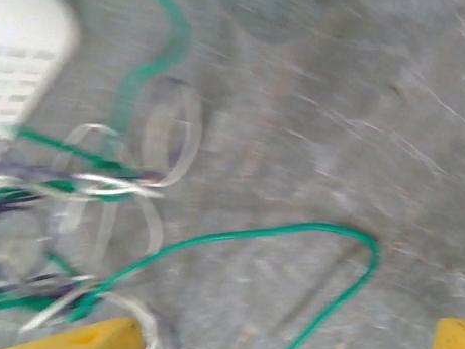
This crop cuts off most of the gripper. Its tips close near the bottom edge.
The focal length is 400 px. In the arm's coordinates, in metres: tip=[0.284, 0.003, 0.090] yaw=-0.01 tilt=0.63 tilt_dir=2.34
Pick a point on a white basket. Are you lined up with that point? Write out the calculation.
White basket: at (17, 28)
Spot straight below the gripper: (368, 272)
Error right in the image ~ -0.147 m
Error up in the image ~ 0.106 m
Image right, in the arm's axes = (cos(yaw), sin(yaw)) = (cos(-0.01), sin(-0.01)) = (1.000, -0.010)
Image up, in the arm's axes = (-sin(yaw), cos(yaw)) = (0.010, 1.000)
Move = error right * image right + error up * image up = -0.147 * (1.000, -0.010) + 0.106 * (0.010, 1.000) = (-0.146, 0.107) m
Target = tip + move = (0.284, 0.003) + (-0.146, 0.107) = (0.138, 0.110) m
Distance to move = sqrt((-0.146)**2 + 0.107**2) = 0.181 m
Lined up (within 0.02 m)? 0.181 >= 0.02, so no
